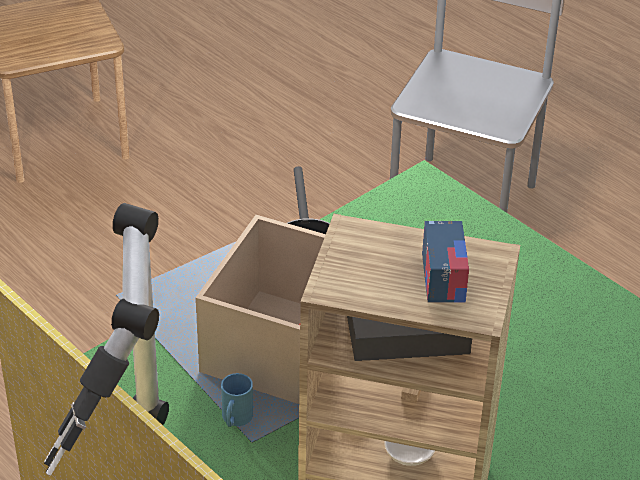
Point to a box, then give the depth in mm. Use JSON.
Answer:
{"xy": [445, 261], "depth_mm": 2517}

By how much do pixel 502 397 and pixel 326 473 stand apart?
55.0cm

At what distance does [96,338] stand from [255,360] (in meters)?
1.546

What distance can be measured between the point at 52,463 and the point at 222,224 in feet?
8.253

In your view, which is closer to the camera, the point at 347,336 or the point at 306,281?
the point at 347,336

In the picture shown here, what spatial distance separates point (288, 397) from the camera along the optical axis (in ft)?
10.453

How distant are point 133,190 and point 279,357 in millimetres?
2159

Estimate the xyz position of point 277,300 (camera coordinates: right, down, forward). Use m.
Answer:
(-0.098, 0.139, 3.429)

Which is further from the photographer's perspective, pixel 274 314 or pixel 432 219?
pixel 432 219

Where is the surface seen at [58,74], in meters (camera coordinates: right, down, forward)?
(-1.000, -0.633, 5.697)

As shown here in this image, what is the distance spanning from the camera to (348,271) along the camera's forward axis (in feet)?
8.563

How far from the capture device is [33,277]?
4.809 metres

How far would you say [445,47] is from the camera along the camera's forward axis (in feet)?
19.322

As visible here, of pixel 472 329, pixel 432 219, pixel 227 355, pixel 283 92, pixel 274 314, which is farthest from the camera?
pixel 283 92

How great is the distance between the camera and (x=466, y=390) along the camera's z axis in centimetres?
259.8

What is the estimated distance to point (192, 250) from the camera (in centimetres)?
492.5

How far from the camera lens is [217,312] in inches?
122.53

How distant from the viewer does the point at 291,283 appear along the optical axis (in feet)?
11.137
